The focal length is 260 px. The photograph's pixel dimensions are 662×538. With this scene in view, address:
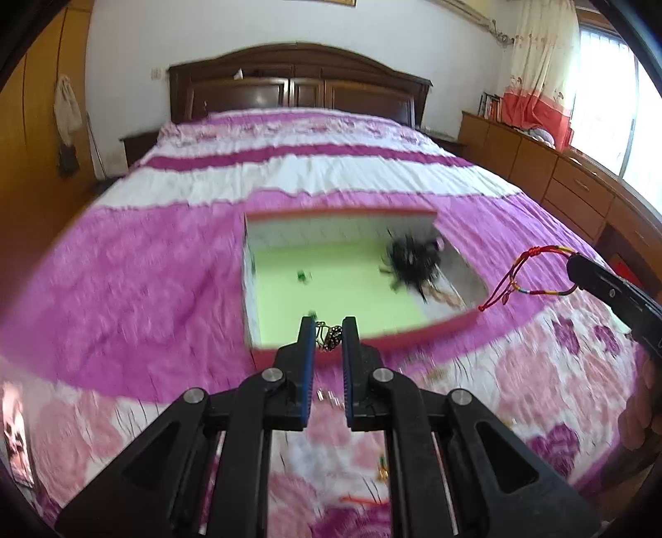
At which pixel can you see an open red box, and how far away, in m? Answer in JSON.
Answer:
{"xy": [418, 329], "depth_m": 0.227}

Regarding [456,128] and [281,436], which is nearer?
[281,436]

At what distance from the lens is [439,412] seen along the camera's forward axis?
0.062m

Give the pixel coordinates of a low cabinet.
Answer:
(559, 174)

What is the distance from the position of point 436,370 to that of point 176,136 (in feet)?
4.489

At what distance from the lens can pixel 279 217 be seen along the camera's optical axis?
297mm

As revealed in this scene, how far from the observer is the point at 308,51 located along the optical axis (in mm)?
1346

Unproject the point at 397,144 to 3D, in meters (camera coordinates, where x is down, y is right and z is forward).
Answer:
(-0.581, 0.340, 1.100)

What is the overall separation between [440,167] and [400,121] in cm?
114.9

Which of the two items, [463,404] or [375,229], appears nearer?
[463,404]

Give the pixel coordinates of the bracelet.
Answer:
(517, 277)

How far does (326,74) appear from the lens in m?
1.490

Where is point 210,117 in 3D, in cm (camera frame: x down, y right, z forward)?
(-88.0, -69.9, 122.4)

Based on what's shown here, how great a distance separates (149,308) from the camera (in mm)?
245

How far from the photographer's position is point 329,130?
1101 millimetres

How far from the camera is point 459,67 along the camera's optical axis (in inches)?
61.04

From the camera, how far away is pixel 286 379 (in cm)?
7.6

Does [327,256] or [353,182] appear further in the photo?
[353,182]

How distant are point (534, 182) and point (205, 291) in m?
2.012

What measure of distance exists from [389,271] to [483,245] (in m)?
0.233
